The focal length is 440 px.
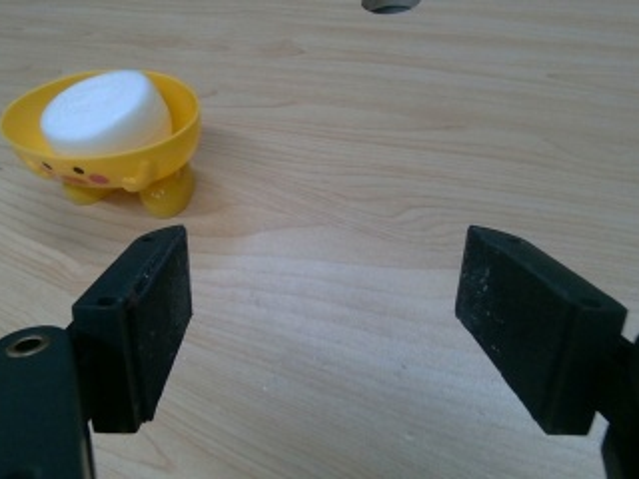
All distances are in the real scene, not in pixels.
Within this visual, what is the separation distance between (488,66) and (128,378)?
1.022 ft

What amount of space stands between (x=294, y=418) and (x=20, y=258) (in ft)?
0.63

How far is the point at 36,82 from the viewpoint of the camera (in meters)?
0.37

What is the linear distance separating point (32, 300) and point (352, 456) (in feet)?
0.61

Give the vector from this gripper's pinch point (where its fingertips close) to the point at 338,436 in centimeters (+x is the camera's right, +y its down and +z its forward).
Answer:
(0.7, 7.2, 6.0)

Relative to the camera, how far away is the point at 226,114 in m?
0.30

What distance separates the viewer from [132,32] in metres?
0.40

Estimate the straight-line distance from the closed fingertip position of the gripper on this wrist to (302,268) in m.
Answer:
0.11

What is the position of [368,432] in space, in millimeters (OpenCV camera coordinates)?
(19, 76, 173)

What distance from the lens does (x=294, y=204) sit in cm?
24.8

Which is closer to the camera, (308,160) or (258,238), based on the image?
(258,238)

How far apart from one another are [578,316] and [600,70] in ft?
0.93

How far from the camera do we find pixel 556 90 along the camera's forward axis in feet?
0.93

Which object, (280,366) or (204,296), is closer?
(280,366)

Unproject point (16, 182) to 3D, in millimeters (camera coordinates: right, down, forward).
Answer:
(-212, -40, 288)

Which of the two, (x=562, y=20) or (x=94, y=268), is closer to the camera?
(x=94, y=268)

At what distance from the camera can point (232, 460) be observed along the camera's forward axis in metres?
0.17

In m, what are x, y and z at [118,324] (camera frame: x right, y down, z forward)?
(-0.032, 0.013, 0.066)

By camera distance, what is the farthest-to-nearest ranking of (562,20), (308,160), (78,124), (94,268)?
(562,20), (308,160), (94,268), (78,124)

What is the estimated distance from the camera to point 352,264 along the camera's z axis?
0.721ft

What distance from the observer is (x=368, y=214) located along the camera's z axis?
0.24m

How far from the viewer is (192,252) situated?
23.5 cm

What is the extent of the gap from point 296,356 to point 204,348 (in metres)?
0.04

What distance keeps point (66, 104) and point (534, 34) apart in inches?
12.35

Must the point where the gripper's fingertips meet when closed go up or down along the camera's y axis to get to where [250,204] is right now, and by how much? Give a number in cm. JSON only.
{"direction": "up", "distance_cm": 2.7}

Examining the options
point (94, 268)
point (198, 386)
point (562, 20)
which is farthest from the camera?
point (562, 20)

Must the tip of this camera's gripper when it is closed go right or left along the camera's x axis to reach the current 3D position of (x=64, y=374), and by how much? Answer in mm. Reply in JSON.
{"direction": "left", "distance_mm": 36}
